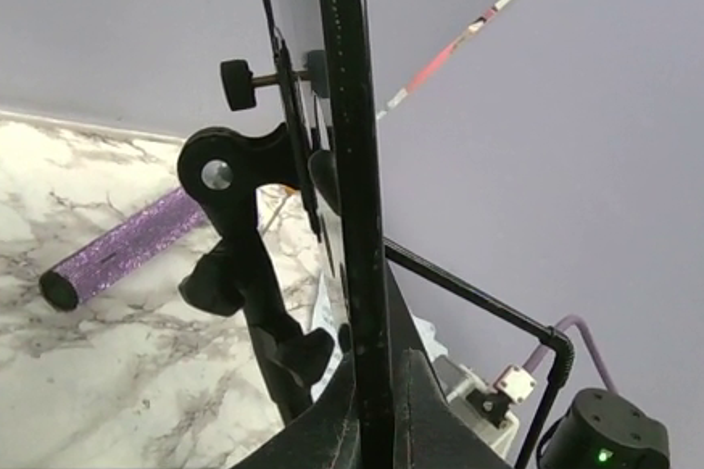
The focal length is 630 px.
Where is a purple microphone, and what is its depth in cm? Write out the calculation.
Position in the image: (111, 257)
Endpoints: (109, 232), (133, 270)
Span in the image = √((133 − 109)² + (270 − 232)²) = 45 px
Real span ≈ 3.9 cm
Distance = focal length × real span / span in the image = 630 × 3.9 / 45 = 54.6 cm
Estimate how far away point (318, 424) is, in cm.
9.7
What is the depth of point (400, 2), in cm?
73.6
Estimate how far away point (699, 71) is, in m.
0.73
